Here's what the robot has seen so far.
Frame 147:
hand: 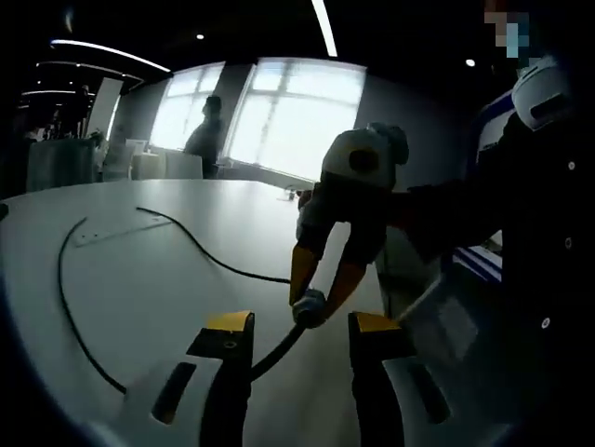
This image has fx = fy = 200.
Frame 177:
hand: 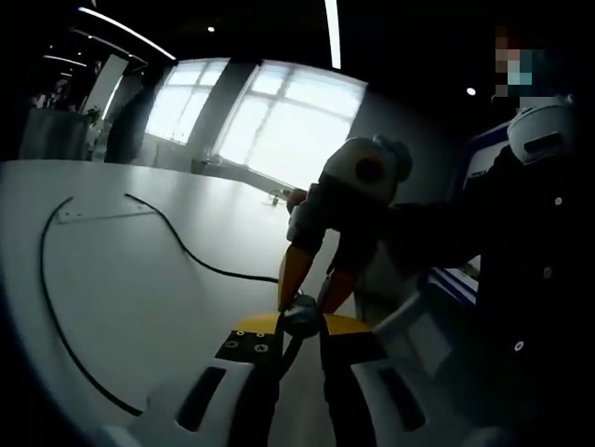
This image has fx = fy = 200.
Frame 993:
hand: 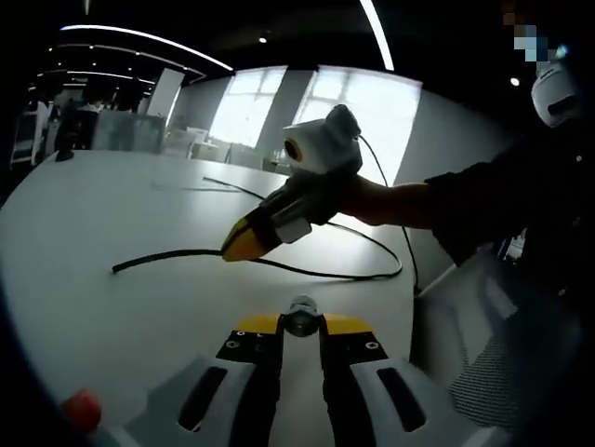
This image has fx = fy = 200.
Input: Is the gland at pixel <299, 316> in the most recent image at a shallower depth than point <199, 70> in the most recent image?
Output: Yes.
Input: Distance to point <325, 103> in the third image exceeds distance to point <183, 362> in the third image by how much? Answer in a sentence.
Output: Depth-wise, point <325, 103> in the third image exceeds point <183, 362> in the third image by 103.5 inches.
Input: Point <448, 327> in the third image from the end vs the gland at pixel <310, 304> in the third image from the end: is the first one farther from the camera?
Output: Yes.
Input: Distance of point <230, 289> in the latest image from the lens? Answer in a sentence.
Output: Point <230, 289> in the latest image lies at roughly 7.9 inches from the camera.
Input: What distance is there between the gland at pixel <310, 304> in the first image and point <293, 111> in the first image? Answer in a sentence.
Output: Taking depth into account, the gland at pixel <310, 304> in the first image and point <293, 111> in the first image are 112.2 inches apart.
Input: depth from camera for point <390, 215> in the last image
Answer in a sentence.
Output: From the lens, point <390, 215> in the last image is about 8.5 inches away.
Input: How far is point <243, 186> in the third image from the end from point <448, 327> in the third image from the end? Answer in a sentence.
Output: Measured in 3D, the distance from point <243, 186> in the third image from the end to point <448, 327> in the third image from the end is 57.7 inches.
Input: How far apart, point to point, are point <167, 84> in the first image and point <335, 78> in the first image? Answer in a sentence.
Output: Point <167, 84> in the first image and point <335, 78> in the first image sit about 155.7 inches from each other.
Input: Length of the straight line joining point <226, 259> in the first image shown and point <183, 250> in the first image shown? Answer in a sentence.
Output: Measured point to point, point <226, 259> in the first image shown and point <183, 250> in the first image shown are 3.8 inches apart.
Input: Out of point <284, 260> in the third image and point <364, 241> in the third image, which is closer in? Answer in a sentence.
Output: Of point <284, 260> in the third image and point <364, 241> in the third image, the lower depth value goes to point <284, 260> in the third image.
